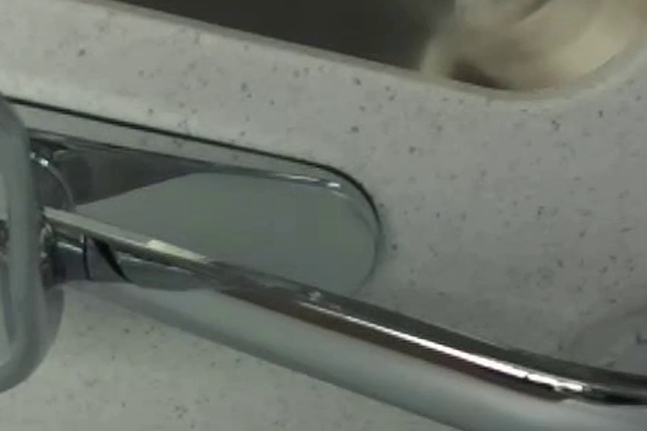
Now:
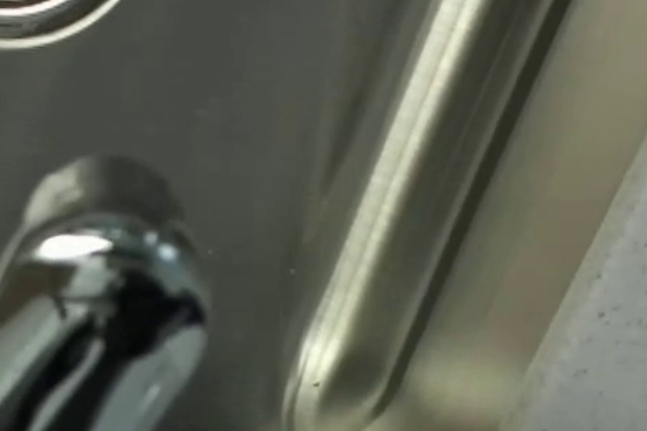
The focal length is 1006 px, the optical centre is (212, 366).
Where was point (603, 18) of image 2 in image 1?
out of view
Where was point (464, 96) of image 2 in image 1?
out of view
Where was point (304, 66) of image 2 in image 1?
out of view
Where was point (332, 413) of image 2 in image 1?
out of view
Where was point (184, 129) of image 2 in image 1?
out of view
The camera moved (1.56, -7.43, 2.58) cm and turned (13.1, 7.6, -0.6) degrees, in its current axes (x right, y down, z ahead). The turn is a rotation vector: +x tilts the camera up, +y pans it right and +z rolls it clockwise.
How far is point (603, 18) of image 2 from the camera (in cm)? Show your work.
Same point in image 1: out of view, so can't triangulate
Depth ≈ 34.1 cm
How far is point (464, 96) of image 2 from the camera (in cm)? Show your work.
Same point in image 1: out of view, so can't triangulate
Depth ≈ 39.1 cm
